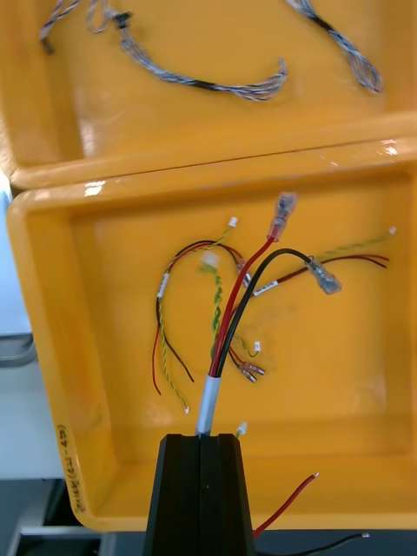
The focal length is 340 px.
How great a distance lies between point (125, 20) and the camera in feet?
0.902

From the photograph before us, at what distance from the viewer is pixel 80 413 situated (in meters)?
0.308

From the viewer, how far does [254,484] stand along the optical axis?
0.325 m

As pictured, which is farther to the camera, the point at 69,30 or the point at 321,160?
the point at 69,30

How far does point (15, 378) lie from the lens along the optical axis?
36.3 centimetres

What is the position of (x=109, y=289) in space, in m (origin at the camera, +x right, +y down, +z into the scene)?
(-0.088, 0.012, 0.330)

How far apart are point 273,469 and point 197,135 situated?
0.326 m

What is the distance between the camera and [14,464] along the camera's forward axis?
38.9 cm

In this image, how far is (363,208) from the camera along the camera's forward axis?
293 mm

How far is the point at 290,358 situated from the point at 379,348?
0.269 feet

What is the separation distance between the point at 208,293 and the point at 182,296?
2.5 cm

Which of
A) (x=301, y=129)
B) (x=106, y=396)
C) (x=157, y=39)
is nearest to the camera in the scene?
(x=301, y=129)

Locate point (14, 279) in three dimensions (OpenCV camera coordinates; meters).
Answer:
(-0.185, 0.002, 0.338)

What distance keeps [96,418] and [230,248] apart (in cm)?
21.1

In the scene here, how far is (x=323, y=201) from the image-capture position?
0.295 metres

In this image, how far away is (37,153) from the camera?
0.907ft

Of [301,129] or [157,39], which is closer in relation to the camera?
[301,129]

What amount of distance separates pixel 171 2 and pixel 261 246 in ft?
0.695

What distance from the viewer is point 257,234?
0.306 meters

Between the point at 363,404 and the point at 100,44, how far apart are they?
40.3 centimetres

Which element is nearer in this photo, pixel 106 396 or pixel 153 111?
pixel 153 111

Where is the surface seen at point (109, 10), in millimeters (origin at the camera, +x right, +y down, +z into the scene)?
(-75, -218, 277)

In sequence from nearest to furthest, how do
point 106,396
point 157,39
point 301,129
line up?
point 301,129, point 157,39, point 106,396
